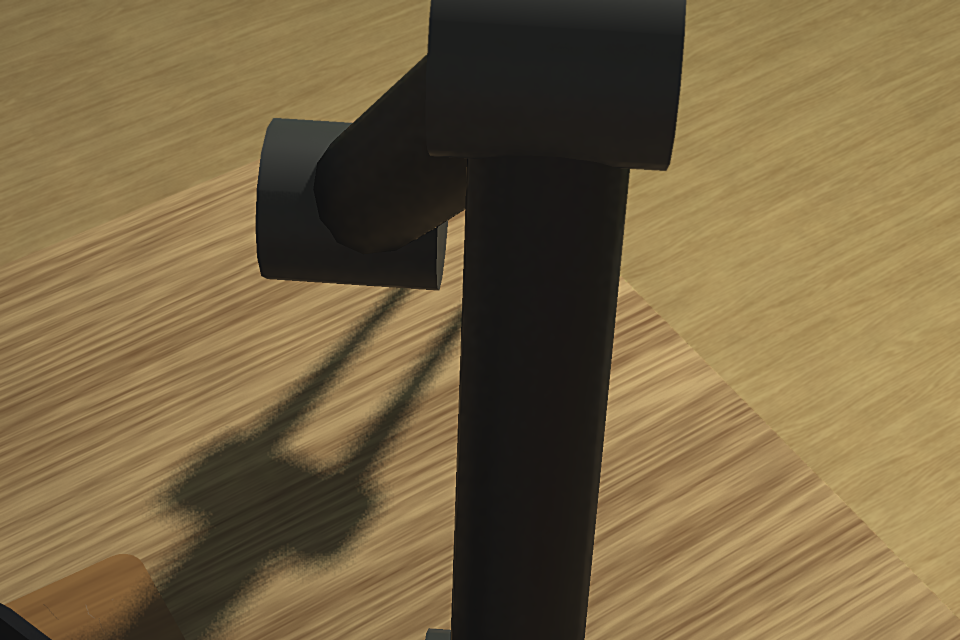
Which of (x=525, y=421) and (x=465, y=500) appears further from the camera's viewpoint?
(x=465, y=500)

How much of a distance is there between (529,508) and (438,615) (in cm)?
30.9

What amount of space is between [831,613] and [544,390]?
398mm

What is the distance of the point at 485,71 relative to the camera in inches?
21.26

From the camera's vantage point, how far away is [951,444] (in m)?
2.129

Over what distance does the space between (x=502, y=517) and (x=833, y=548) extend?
0.381 metres

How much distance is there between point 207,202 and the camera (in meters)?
1.162

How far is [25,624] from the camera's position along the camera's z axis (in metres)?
0.889

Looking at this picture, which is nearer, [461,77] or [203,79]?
[461,77]

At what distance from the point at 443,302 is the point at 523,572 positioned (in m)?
0.449

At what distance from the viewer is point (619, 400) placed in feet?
3.445

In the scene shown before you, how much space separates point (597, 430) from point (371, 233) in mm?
145

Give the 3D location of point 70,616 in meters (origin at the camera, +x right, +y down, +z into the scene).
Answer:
(-0.228, 0.165, 0.938)

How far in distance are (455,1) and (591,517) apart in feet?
0.766

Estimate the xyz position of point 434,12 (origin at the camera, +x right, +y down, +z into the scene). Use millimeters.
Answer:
(-15, -98, 539)

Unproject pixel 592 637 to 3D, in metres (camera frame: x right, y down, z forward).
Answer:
(0.062, 0.176, 0.935)

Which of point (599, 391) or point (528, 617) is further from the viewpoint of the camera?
point (528, 617)

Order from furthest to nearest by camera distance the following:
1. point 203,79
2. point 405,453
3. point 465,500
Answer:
point 203,79, point 405,453, point 465,500

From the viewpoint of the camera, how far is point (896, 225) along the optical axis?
2393 millimetres

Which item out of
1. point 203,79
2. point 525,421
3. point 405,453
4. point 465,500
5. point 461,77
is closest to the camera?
point 461,77

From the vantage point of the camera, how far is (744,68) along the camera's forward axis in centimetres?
262.1

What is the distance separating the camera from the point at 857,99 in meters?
2.576

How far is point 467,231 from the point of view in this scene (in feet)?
1.984
